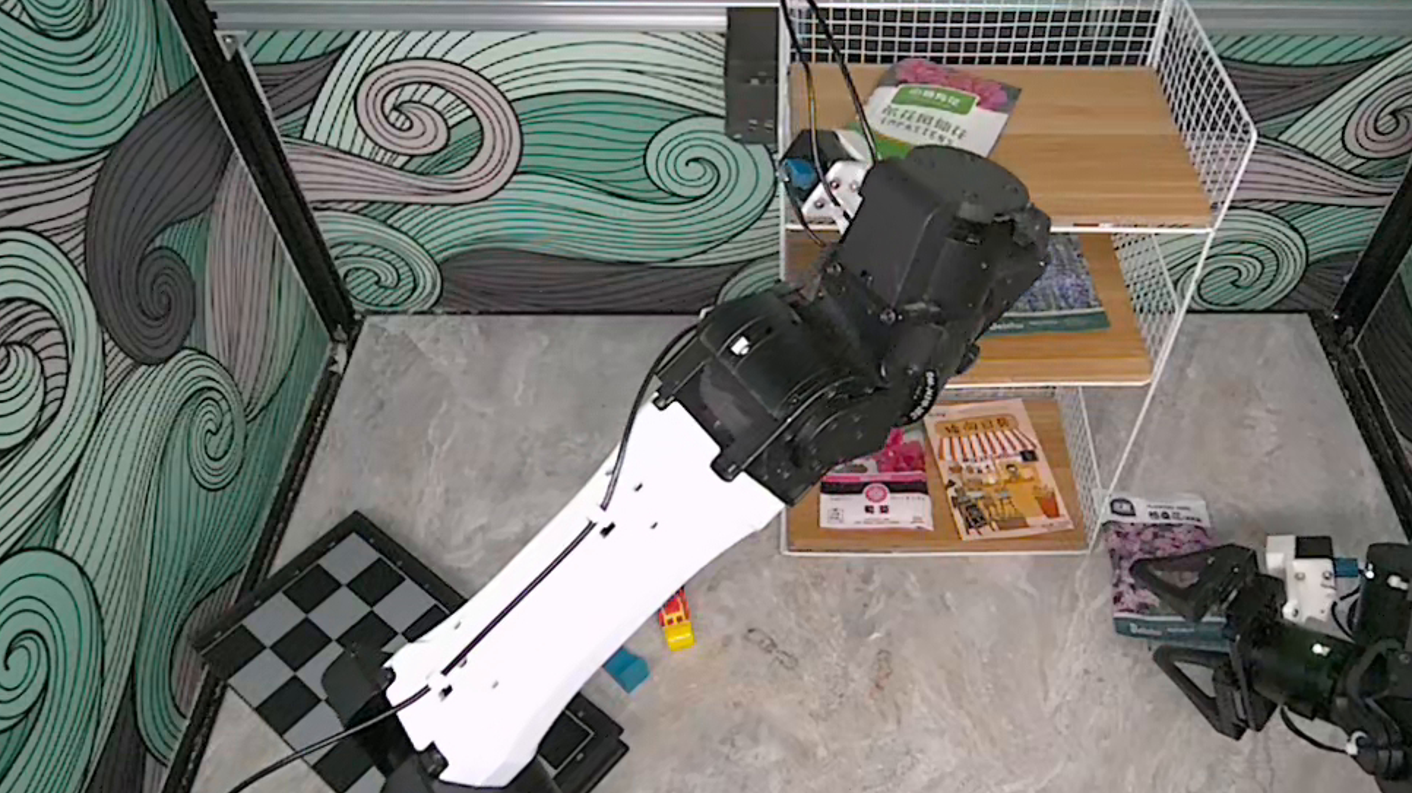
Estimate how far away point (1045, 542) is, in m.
1.025
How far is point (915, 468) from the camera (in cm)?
108.1
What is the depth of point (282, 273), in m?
1.166
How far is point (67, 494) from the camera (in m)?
0.821
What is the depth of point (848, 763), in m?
0.903
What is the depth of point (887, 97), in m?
0.805
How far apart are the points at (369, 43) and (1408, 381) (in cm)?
114.6
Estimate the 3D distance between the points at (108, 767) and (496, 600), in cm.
63.2
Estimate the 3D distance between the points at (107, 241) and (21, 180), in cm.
10.0
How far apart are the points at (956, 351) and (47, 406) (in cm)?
70.3
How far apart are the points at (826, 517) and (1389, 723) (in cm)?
53.3
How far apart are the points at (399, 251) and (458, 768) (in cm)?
90.2
